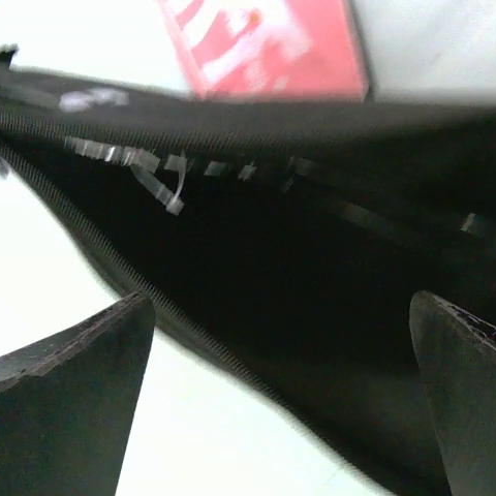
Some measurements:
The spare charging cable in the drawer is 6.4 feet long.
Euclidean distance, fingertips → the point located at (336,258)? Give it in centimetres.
18.9 cm
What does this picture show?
A blurry close-up shows a large open black fabric item, possibly a bag or case, on a white surface, with a red and white object behind it and two dark gripper fingers at the lower corners.
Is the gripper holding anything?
No, the gripper's fingers are apart and nothing appears to be held between them.
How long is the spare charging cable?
The spare charging cable is 6.4 feet long.
